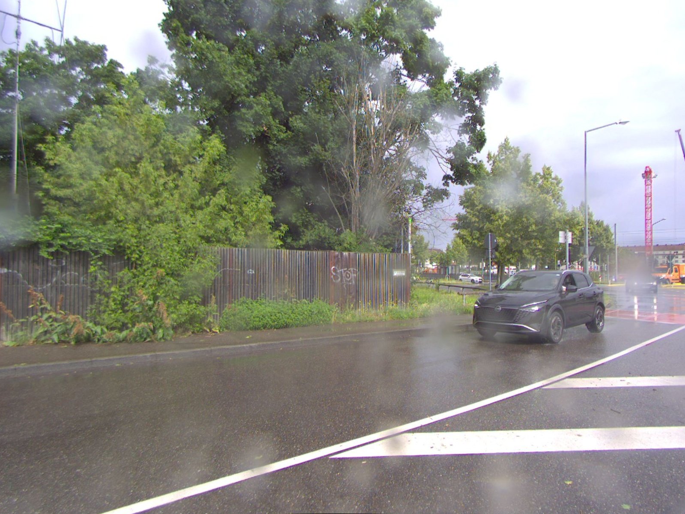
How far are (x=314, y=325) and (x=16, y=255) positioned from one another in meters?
6.81

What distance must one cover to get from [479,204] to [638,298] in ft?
46.4

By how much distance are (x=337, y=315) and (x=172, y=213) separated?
5.44 metres

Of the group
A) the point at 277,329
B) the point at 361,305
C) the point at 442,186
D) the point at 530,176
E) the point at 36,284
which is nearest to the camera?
the point at 36,284

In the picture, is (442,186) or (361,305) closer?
(361,305)

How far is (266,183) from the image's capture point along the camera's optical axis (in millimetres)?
15939

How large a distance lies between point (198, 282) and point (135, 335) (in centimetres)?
205

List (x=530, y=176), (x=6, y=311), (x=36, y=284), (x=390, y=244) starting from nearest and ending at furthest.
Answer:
(x=6, y=311) → (x=36, y=284) → (x=390, y=244) → (x=530, y=176)

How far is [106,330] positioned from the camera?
8.10 meters

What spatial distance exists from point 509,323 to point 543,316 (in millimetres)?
736

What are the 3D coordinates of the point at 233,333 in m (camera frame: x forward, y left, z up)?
(10.25, 2.64, -1.79)

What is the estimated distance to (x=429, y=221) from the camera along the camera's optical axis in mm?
16089

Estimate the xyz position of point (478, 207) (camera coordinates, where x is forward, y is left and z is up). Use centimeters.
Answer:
(3776, -1219, 425)

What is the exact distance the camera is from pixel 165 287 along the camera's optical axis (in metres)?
9.07

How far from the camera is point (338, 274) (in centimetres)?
1304

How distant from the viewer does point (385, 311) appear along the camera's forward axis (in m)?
13.3

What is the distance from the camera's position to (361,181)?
16567 mm

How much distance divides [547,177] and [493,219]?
15.1 ft

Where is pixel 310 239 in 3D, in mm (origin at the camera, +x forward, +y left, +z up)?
(14776, 1116, 578)

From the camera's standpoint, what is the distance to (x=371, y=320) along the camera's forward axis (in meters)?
13.1

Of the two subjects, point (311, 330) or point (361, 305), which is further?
point (361, 305)

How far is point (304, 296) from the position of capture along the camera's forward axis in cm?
1224

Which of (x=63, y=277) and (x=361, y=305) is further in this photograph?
(x=361, y=305)
